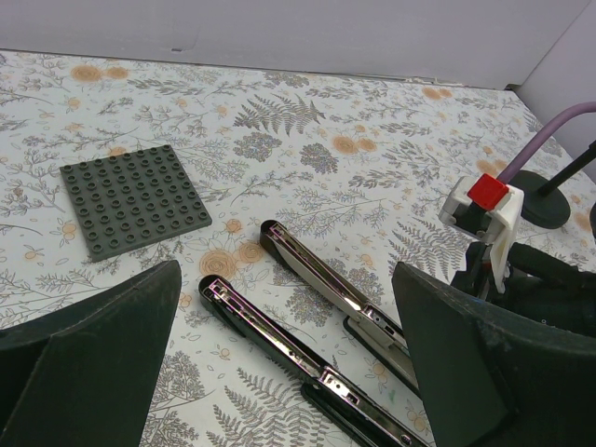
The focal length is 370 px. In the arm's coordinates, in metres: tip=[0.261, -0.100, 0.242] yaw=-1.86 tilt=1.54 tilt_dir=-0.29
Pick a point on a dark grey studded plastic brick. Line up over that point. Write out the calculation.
Dark grey studded plastic brick: at (135, 200)
Where the gripper would land: (221, 398)
Offset right in the picture ≈ -0.120 m
Offset up in the picture ≈ 0.190 m
Picture right, in the arm's axes = (cos(yaw), sin(yaw)) = (cos(-1.86), sin(-1.86)) = (-0.285, -0.958)
Picture up, in the arm's axes = (-sin(yaw), cos(yaw)) = (0.958, -0.285)
Move = offset right * picture right + offset up * picture up = -0.120 * (-0.285, -0.958) + 0.190 * (0.958, -0.285) = (0.216, 0.061) m
Target = tip + move = (0.261, -0.100) + (0.216, 0.061) = (0.477, -0.039) m
Length of the move = sqrt(0.216^2 + 0.061^2) = 0.224 m
Lined up already (within 0.02 m)? 0.224 >= 0.02, so no
